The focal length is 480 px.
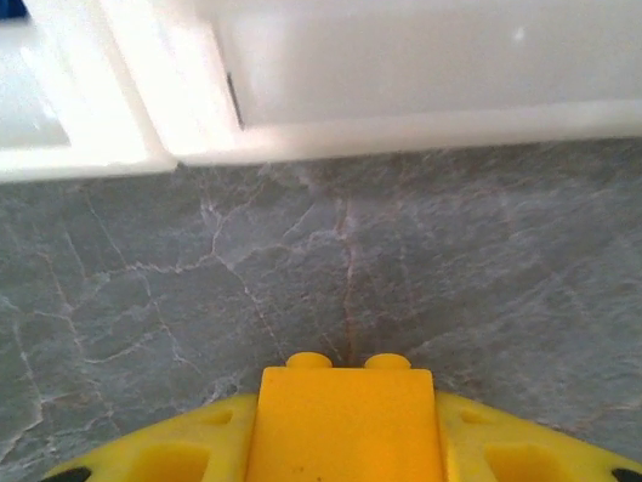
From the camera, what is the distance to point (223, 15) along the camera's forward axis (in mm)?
70

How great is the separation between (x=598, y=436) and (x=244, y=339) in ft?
0.277

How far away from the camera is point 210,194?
0.119 m

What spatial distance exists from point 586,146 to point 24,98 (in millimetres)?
116

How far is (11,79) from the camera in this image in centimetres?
8.1

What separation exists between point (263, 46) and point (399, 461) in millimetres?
69

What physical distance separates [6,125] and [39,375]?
66mm

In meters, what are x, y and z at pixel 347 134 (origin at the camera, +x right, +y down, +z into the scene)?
(0.005, -0.019, 0.082)

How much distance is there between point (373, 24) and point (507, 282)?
67 millimetres

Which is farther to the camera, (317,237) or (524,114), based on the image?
(317,237)

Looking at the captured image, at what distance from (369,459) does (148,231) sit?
3.03 inches

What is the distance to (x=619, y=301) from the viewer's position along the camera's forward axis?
10.4 cm

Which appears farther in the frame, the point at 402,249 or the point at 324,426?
the point at 402,249

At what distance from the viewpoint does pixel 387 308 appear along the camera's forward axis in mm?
111

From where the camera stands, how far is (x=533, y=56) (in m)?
0.072

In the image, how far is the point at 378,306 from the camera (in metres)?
0.112

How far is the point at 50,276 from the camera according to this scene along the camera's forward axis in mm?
124

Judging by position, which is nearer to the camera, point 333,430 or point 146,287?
point 333,430

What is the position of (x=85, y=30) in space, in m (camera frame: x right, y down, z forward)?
(-0.034, -0.031, 0.071)

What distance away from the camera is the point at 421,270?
0.111 metres

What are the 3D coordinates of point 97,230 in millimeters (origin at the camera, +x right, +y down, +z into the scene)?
(-56, -3, 123)
